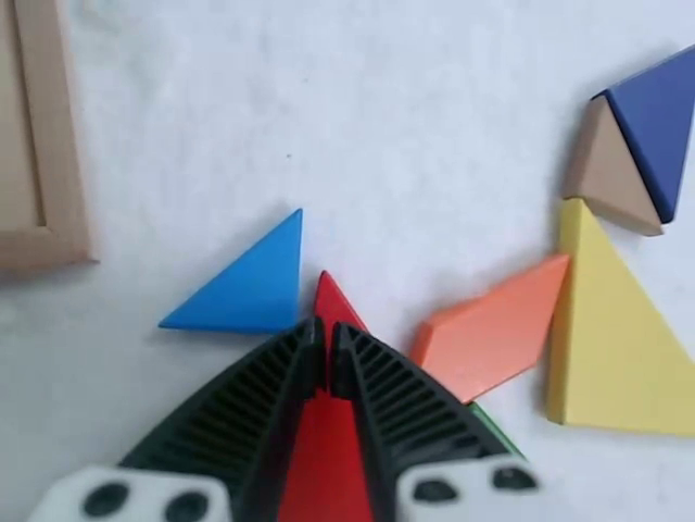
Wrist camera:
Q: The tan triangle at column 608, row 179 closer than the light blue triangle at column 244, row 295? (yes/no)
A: no
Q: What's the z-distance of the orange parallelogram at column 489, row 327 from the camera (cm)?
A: approx. 13.8 cm
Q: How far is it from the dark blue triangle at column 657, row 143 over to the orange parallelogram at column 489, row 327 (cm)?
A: approx. 8.0 cm
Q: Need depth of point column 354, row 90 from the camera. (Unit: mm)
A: approx. 144 mm
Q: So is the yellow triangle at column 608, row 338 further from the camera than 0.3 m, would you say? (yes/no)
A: no
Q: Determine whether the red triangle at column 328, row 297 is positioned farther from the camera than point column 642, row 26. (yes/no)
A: no
